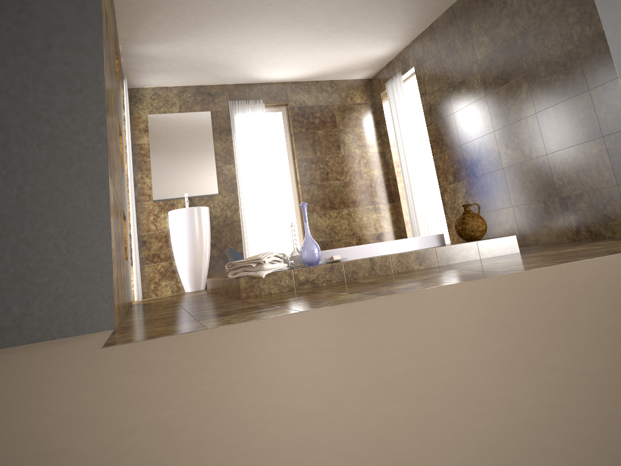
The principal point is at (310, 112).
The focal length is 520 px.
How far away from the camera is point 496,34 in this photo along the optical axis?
4.86 metres

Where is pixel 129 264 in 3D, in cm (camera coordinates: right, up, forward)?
(-156, -132, 453)

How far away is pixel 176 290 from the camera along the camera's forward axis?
5.97 metres

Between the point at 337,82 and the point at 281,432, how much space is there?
6.81 m

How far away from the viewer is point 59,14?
8.79 feet

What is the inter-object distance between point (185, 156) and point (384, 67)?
9.39 feet

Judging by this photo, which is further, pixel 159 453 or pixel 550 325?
pixel 550 325

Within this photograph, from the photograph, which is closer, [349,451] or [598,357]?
[349,451]

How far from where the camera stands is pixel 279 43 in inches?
230

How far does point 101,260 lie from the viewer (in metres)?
2.40

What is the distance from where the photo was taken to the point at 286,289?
10.5 feet

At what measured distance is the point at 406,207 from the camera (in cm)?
686

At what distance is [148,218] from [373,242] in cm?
283

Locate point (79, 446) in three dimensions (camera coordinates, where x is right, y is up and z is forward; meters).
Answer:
(-0.29, -0.42, 0.66)

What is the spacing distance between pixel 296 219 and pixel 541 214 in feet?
10.4

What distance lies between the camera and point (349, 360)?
93 cm

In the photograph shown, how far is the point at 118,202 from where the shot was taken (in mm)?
3283

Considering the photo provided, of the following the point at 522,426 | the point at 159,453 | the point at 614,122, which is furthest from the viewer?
the point at 614,122

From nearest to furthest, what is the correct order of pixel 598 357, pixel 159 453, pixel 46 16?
pixel 159 453, pixel 598 357, pixel 46 16

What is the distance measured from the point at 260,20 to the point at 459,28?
2.04 meters

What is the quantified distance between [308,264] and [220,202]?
10.7 feet

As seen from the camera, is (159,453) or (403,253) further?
(403,253)

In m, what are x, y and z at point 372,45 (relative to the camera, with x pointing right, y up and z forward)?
(0.75, 0.80, 6.31)
